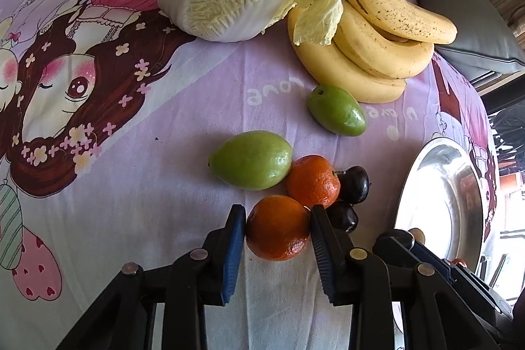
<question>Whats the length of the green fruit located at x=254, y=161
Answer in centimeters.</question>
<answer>5.3</answer>
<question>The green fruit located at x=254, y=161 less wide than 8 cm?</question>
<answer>Yep</answer>
